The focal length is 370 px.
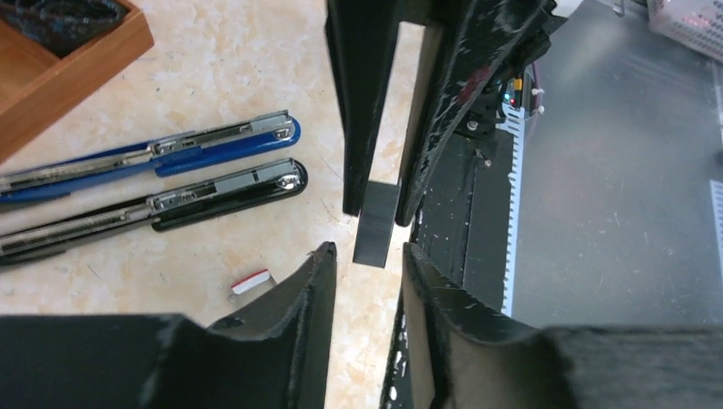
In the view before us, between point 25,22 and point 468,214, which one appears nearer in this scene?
point 25,22

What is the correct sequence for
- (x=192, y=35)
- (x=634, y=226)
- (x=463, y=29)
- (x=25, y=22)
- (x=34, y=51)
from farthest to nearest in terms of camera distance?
(x=634, y=226) > (x=192, y=35) > (x=34, y=51) > (x=25, y=22) > (x=463, y=29)

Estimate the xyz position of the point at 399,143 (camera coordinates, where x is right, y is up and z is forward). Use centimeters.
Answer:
(4.7, 7.5, 45.5)

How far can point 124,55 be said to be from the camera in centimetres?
38.2

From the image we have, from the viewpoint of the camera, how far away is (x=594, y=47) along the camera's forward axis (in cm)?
59.4

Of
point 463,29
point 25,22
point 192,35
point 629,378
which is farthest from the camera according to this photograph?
point 192,35

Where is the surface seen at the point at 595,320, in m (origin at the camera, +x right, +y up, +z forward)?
(0.287, -0.142, 0.448)

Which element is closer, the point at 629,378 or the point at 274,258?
the point at 629,378

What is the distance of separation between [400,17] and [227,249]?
0.324 meters

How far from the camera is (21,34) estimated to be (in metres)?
0.328

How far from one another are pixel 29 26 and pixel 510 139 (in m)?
0.510

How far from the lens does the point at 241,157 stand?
1.301 ft

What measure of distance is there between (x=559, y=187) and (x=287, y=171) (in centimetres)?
36.0

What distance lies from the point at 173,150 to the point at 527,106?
1.478 ft

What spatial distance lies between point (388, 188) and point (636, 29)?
29.73 inches

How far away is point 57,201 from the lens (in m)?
0.342

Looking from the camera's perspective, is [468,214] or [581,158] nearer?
[468,214]

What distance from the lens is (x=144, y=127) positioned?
382 mm

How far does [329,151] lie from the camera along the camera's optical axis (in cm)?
42.8

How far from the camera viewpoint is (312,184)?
1.348 ft

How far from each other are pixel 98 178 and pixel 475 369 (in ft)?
1.255

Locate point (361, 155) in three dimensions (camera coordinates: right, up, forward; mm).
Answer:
(0, 15, 116)

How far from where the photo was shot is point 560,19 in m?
0.371
